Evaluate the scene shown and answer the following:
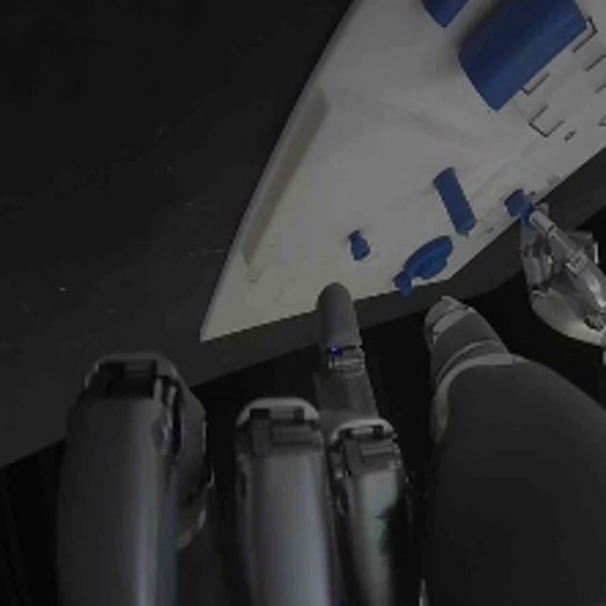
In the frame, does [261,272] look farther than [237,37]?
Yes

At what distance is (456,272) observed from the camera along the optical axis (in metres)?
0.539

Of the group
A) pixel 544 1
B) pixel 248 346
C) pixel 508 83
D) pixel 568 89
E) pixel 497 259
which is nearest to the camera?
pixel 544 1

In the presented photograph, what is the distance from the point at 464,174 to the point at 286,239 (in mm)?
139

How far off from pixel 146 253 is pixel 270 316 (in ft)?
0.520

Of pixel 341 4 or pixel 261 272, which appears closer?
pixel 341 4

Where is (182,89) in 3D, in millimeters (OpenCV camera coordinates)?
(-55, -73, 153)

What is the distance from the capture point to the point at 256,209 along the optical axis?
0.732ft

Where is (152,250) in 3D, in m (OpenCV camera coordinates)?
(-0.093, -0.027, 0.224)

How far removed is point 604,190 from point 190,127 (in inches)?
25.76

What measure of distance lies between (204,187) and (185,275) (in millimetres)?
70

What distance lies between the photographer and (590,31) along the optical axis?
154mm

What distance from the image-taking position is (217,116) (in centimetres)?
17.2

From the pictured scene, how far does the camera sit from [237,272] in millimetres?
273

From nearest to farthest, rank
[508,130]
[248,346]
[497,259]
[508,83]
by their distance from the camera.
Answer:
1. [508,83]
2. [508,130]
3. [248,346]
4. [497,259]

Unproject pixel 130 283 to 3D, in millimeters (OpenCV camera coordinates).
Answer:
(-113, -12, 237)

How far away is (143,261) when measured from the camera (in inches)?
8.97

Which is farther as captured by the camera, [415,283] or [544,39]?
[415,283]

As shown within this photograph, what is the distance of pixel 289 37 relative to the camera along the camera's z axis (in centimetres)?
15.2

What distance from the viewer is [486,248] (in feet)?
1.668

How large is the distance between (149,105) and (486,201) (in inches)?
11.90

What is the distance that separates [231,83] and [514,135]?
0.220m

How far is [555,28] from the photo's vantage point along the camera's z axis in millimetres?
128
